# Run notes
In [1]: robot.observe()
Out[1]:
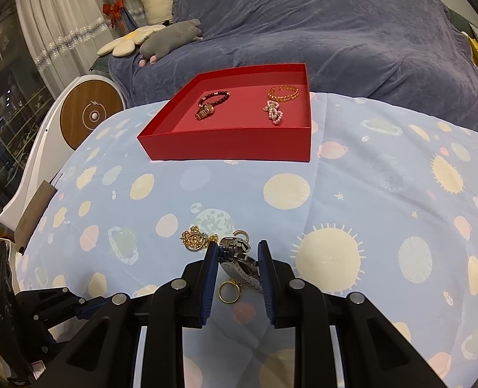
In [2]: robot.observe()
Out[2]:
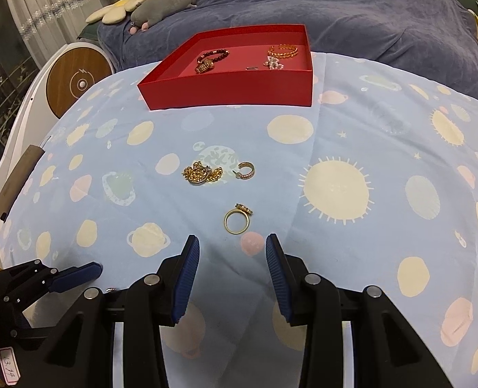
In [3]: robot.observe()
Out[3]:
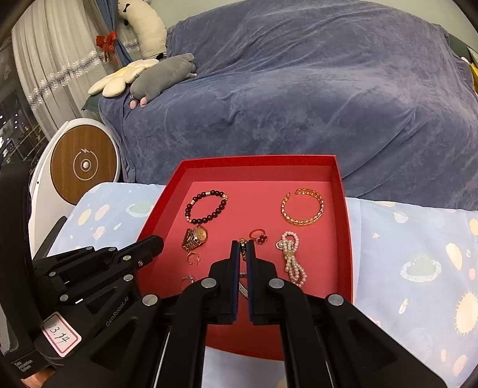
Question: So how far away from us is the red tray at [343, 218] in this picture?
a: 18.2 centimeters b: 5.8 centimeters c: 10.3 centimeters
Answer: a

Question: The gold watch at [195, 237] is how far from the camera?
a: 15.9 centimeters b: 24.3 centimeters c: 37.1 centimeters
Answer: b

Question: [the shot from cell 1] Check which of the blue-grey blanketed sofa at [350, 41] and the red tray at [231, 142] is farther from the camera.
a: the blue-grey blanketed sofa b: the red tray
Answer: a

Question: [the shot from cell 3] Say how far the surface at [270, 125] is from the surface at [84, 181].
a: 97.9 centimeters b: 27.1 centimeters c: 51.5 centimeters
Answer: a

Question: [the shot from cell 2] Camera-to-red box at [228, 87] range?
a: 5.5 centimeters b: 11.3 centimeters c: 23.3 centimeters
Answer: c

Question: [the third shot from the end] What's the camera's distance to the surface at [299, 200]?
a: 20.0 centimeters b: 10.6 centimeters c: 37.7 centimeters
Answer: a

